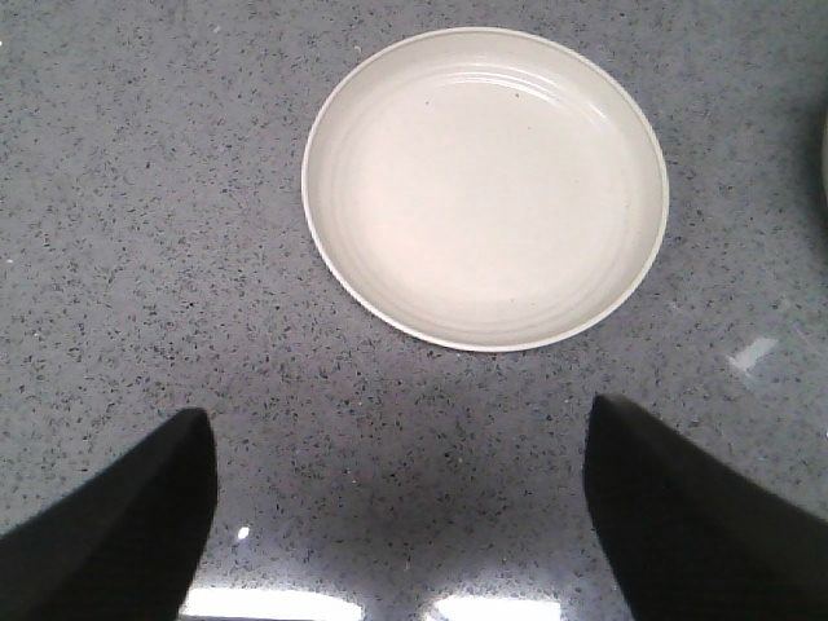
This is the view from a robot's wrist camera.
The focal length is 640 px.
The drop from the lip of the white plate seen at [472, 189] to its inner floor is 0.02 meters.
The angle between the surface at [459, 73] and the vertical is 64°.
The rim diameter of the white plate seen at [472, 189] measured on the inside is 0.19 meters.
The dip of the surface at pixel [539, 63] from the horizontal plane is 36°.
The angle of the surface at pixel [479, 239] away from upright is 89°.
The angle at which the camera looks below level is 71°.
